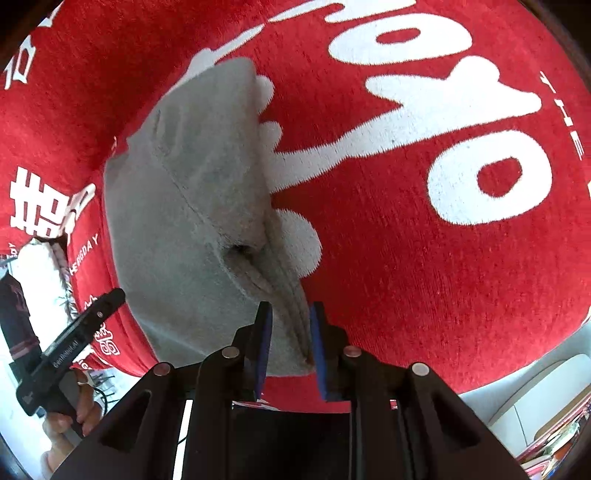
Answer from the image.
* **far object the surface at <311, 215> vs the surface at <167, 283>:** The surface at <167, 283>.
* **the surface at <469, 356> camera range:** 10.9 cm.
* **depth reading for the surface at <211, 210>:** 13.4 cm.
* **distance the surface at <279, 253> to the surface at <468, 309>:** 12.9 cm.
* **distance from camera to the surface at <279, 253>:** 14.5 cm.
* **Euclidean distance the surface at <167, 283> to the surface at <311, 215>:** 12.7 cm.
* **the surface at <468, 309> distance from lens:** 10.6 cm.
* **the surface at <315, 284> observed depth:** 14.3 cm.
